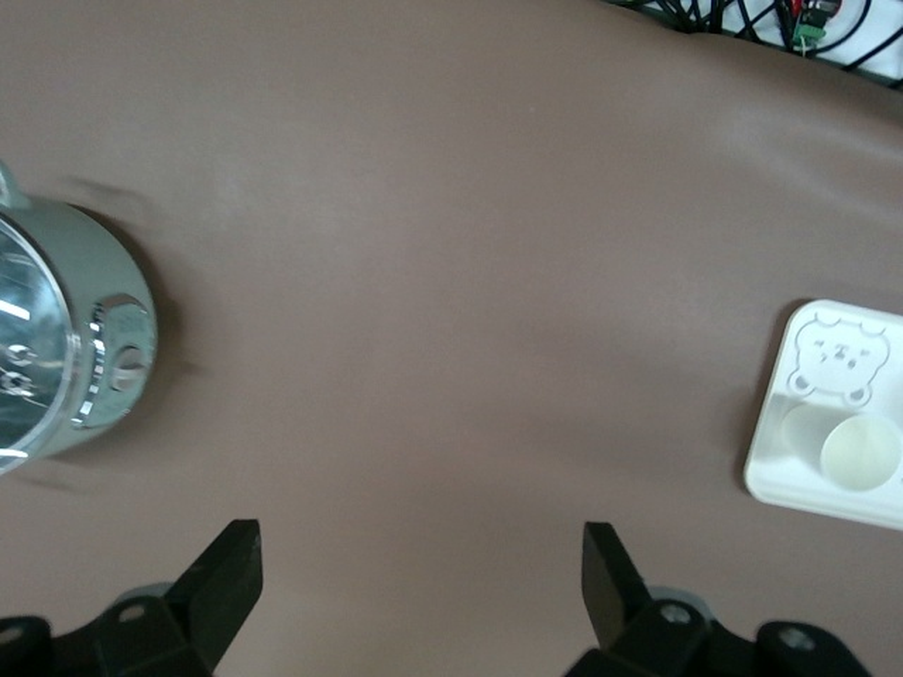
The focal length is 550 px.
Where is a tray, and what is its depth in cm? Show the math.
Location: (775, 454)
Endpoints: (820, 514), (862, 308)
Size in the image = √((862 − 820)² + (514 − 308)²) = 210 px
Real size ≈ 22.5 cm
Depth = focal length × real size / size in the image = 550 × 22.5 / 210 = 58.9 cm
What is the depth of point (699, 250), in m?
0.557
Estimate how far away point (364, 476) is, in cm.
58.4
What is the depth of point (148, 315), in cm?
51.2
